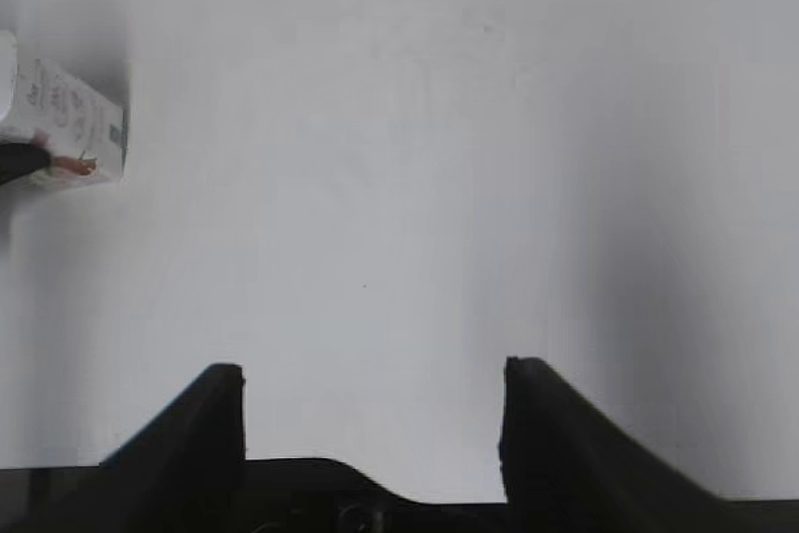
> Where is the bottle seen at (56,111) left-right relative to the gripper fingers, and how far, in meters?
Left 0.172 meters
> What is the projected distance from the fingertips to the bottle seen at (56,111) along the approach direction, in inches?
~11.0 inches
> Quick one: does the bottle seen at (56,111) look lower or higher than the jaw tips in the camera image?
Higher
